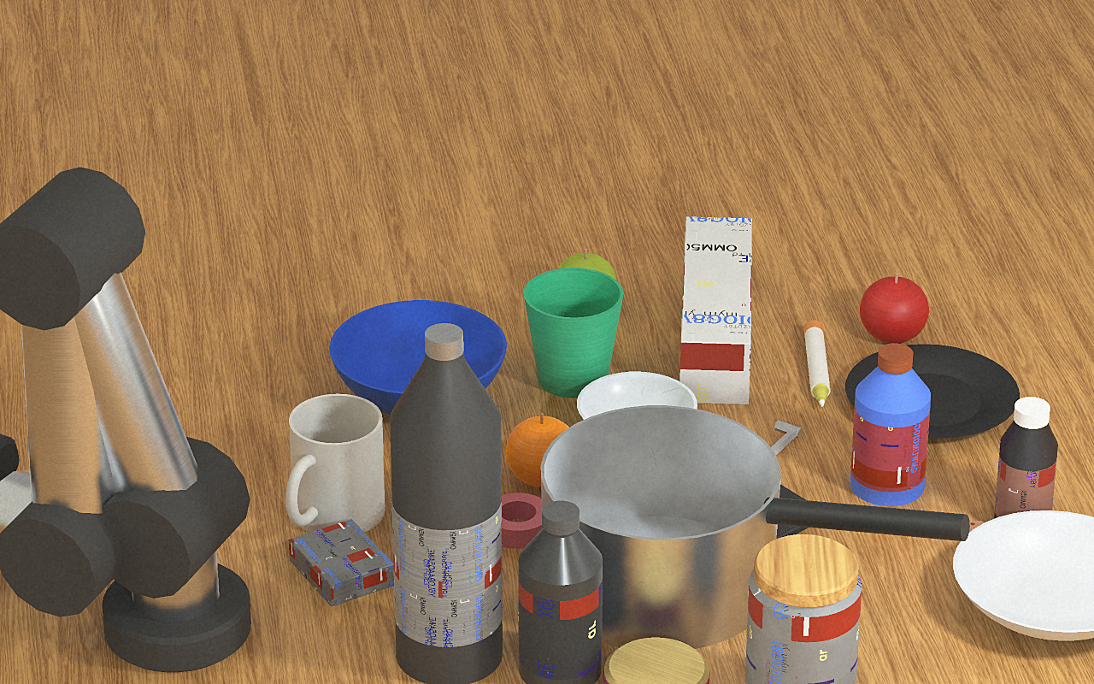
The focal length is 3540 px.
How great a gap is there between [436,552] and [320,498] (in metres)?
0.255

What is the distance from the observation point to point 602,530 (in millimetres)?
2870

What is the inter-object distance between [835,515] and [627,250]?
0.661m

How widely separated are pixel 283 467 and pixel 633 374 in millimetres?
334

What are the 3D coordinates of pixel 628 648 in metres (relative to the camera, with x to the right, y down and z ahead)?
(0.066, 0.248, 2.867)

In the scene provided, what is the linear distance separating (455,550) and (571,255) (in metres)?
0.710

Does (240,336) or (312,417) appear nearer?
(312,417)

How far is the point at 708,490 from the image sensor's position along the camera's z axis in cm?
305.4

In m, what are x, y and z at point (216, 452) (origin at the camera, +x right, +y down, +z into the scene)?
(-0.270, 0.090, 2.891)

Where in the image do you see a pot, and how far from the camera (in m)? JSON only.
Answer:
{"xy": [685, 496], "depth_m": 3.066}

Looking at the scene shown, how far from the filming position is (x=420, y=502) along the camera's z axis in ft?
9.157

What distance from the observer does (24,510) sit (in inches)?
111.82

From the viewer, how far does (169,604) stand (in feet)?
9.473

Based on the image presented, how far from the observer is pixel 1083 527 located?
3.022 metres

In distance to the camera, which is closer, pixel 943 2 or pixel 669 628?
pixel 669 628

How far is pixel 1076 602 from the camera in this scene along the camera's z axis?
297.4 cm

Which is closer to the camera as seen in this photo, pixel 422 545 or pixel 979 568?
pixel 422 545

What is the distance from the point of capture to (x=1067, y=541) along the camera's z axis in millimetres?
3023
